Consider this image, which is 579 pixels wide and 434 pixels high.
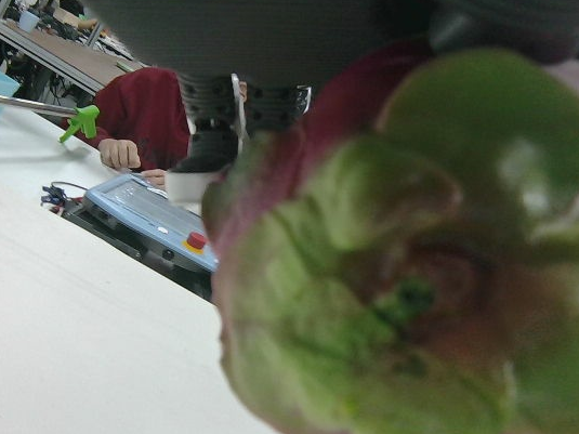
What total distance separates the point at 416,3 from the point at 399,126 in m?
0.019

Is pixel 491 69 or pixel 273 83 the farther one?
pixel 273 83

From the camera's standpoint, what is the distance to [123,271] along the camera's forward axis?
0.578m

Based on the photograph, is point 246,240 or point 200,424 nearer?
point 246,240

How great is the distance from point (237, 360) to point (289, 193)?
2.7 centimetres

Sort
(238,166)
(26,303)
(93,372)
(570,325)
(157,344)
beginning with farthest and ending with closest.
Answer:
(157,344) > (26,303) > (93,372) > (238,166) > (570,325)

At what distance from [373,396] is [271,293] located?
2.0 cm

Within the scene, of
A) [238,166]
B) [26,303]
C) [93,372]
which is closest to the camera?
[238,166]

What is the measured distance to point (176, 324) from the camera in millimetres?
539

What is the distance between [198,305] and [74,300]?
0.171 meters

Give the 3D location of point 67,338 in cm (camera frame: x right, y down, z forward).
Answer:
(-18.6, 10.2, 41.5)

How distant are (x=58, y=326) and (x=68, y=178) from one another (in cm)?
63.0

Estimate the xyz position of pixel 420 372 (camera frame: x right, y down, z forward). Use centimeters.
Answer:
(1.7, 2.1, 6.7)

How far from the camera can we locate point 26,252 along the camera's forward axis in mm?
492

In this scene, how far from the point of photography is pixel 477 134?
6.8 cm

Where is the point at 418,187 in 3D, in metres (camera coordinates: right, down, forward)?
(0.017, -0.004, 0.067)

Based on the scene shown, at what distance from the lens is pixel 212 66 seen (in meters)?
0.089

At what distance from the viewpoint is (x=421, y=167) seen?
0.222ft

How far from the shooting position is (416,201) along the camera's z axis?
0.067 m

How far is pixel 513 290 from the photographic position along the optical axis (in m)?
0.068

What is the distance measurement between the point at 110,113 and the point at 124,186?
65.0 cm

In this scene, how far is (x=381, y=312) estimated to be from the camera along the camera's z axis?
0.228 feet
